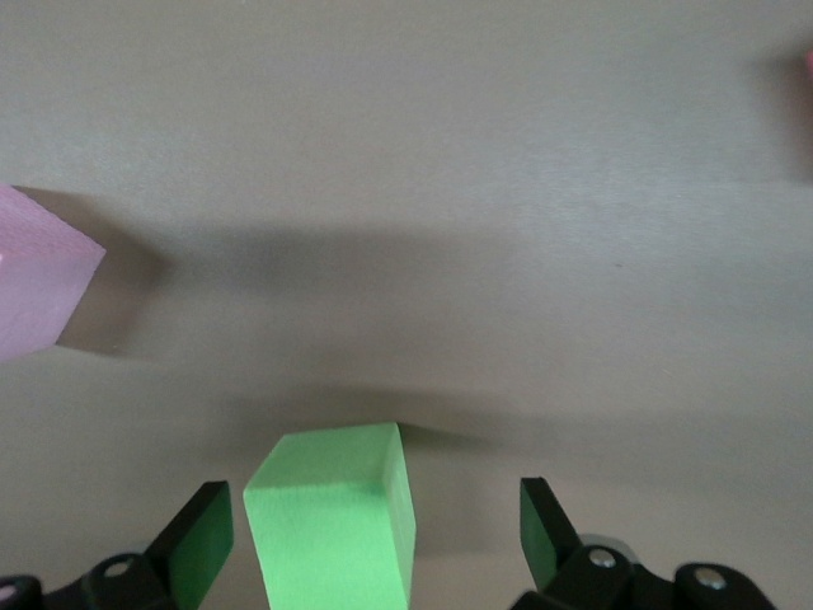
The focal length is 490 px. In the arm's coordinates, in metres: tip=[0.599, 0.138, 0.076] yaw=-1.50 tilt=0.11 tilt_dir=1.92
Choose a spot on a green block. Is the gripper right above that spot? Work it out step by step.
Green block: pixel (334, 515)
Where the gripper would land: (381, 473)
Offset right in the picture ≈ -0.016 m
Offset up in the picture ≈ -0.015 m
Picture right, in the arm's axes = (cos(yaw), sin(yaw)) = (cos(-1.50), sin(-1.50)) = (0.071, -0.997)
Picture up, in the arm's axes = (-sin(yaw), cos(yaw)) = (0.997, 0.071)
Move = offset right * picture right + offset up * picture up = -0.016 * (0.071, -0.997) + (-0.015) * (0.997, 0.071) = (-0.016, 0.015) m
New position = tip + move = (0.599, 0.138) + (-0.016, 0.015) = (0.583, 0.153) m
Distance to move = sqrt((-0.016)^2 + 0.015^2) = 0.022 m
Lined up (within 0.02 m)? 0.022 >= 0.02, so no
